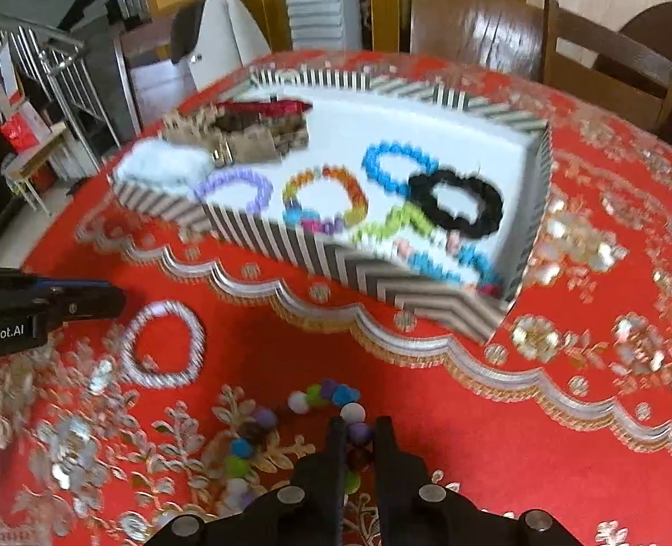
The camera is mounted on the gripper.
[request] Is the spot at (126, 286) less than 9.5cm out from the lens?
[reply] no
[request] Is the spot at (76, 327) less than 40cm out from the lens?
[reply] yes
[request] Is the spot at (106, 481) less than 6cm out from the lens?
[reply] no
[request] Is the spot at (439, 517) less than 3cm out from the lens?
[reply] no
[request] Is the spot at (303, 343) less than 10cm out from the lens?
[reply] no
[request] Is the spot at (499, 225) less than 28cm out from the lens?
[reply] yes
